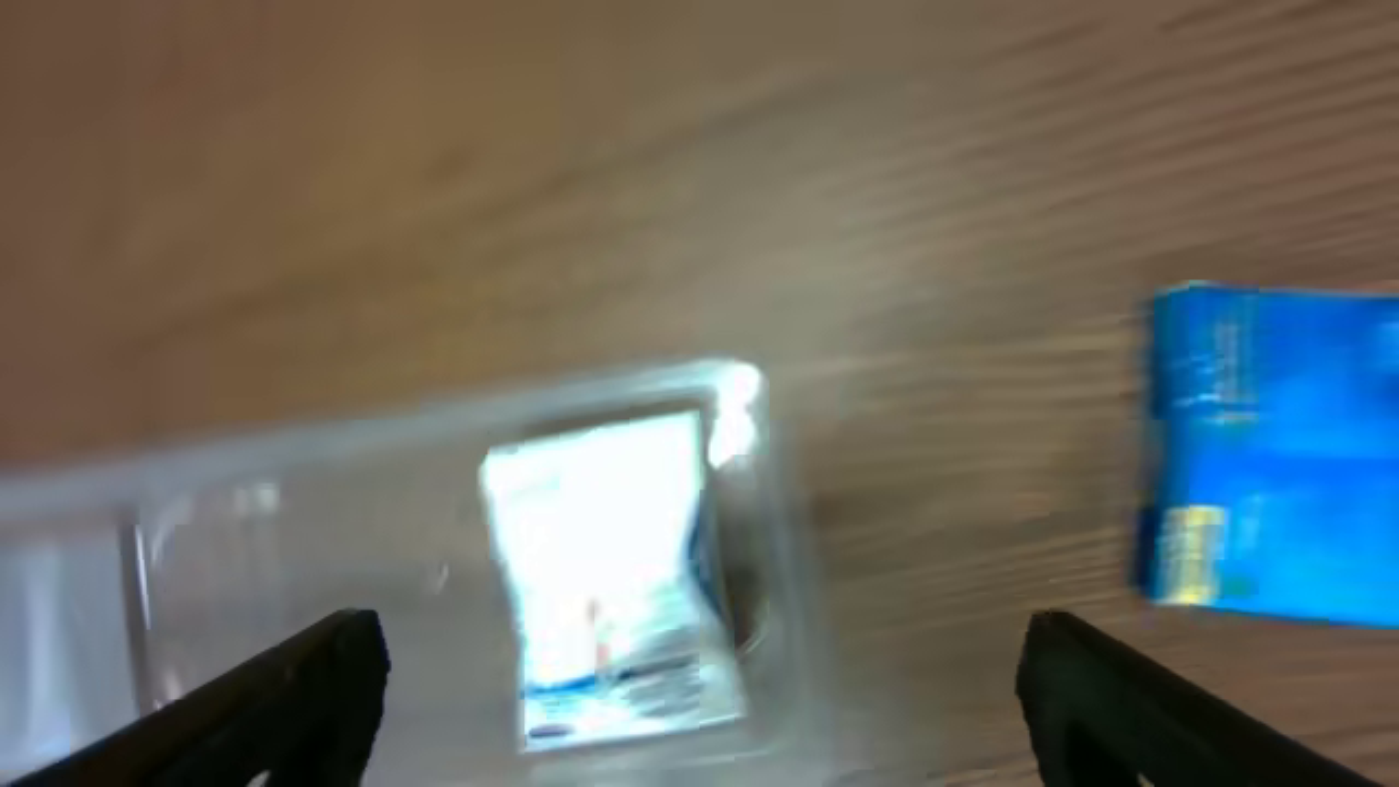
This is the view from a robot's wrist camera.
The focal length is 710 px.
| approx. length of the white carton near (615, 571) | 0.110 meters |
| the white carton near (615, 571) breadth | 0.073 meters |
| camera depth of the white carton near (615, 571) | 0.252 meters |
